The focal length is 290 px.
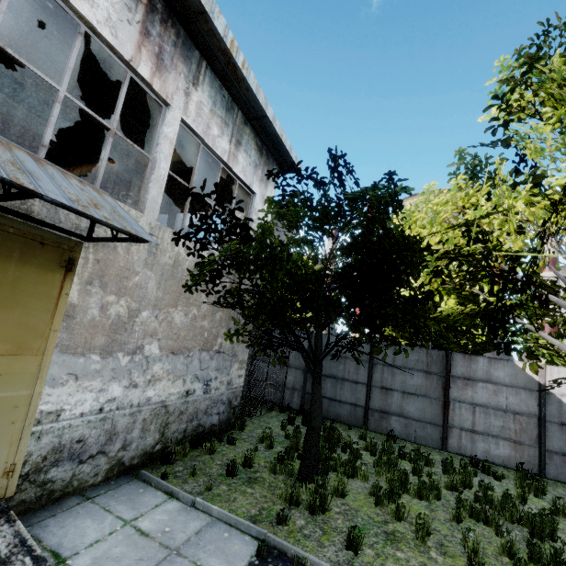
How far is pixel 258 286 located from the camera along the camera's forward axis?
7.00 meters

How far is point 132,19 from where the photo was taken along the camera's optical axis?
5.63 m

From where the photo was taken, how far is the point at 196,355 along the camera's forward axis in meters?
7.92

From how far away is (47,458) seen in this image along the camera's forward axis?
476 centimetres

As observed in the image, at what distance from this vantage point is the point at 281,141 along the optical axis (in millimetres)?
10235

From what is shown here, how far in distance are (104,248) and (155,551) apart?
4923 millimetres

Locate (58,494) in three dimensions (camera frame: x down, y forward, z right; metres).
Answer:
(3.61, 4.94, -3.83)

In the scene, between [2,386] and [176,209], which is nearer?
[2,386]

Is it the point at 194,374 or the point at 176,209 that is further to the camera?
the point at 176,209

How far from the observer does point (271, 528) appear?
5.19 meters

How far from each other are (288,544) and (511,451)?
10.1m

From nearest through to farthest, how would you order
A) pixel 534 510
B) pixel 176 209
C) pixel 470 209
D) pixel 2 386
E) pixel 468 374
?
pixel 2 386, pixel 470 209, pixel 534 510, pixel 468 374, pixel 176 209

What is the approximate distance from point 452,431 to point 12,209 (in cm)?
1423

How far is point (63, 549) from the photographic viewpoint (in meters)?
4.02

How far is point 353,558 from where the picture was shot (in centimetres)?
480

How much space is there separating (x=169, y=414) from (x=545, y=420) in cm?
1235

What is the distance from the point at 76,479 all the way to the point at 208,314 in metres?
4.33

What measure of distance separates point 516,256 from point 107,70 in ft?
36.6

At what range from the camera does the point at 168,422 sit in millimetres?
7157

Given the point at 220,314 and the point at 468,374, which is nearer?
the point at 220,314

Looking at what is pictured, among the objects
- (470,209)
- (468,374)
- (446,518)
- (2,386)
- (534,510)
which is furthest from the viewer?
(468,374)

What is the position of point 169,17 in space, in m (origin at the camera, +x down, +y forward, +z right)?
(-5.82, 6.41, -2.50)

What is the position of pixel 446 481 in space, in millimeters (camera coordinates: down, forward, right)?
(5661, 8446, 4630)
